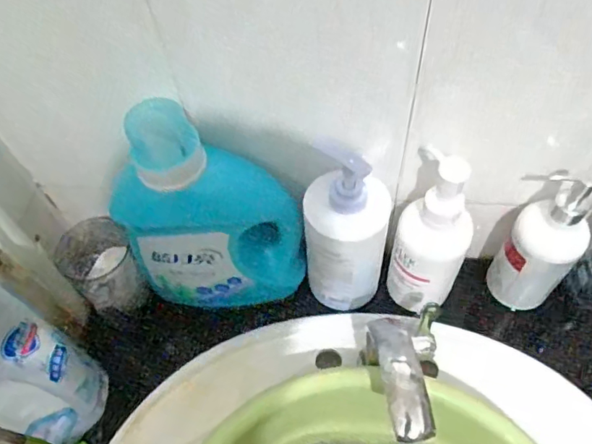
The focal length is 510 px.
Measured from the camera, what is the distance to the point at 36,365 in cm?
44.9

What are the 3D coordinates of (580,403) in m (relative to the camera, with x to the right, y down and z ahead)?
(0.296, 0.189, 0.527)

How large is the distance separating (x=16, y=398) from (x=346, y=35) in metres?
0.432

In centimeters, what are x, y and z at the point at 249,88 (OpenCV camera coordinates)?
(-4.1, -11.8, 45.3)

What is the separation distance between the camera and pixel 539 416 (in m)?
0.537

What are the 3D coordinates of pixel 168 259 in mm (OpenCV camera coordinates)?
(-128, 37, 518)

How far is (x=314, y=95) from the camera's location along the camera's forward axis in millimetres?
479

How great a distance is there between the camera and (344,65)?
1.576 feet

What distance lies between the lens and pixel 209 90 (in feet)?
1.435

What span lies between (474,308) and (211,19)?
48.1 centimetres

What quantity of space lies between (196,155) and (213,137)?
3.1 cm

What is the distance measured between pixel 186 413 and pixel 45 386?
14.5 centimetres

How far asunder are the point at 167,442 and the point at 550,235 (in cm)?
43.4

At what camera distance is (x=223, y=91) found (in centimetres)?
44.3

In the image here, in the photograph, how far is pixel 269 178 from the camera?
496 mm

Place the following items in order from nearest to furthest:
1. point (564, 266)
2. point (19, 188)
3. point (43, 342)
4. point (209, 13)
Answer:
point (209, 13), point (43, 342), point (564, 266), point (19, 188)

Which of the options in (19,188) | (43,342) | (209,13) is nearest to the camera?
(209,13)

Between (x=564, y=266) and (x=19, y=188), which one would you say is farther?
(x=19, y=188)

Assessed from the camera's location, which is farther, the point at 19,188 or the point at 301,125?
the point at 19,188

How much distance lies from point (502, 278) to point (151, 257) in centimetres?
37.3

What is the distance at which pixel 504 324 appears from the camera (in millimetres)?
648

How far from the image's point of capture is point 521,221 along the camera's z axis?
503mm

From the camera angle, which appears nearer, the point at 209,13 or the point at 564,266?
the point at 209,13
